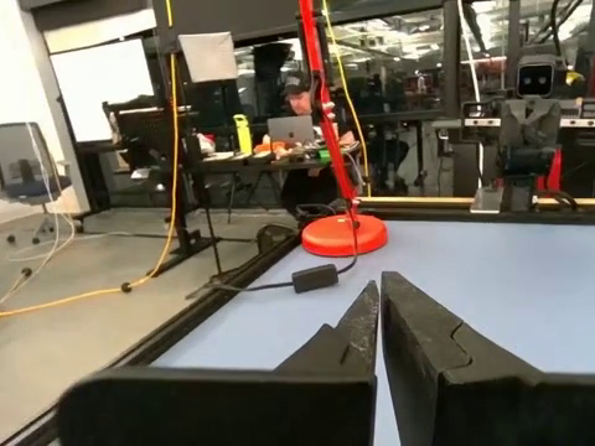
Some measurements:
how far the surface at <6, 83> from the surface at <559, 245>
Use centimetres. 583.4 centimetres.
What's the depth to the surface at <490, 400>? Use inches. 1.9 inches.
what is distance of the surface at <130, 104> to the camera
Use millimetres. 2688 millimetres.
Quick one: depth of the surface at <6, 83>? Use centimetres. 484.2 centimetres.
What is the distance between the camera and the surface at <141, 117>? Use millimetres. 2623 millimetres.
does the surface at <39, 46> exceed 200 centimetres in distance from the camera Yes.
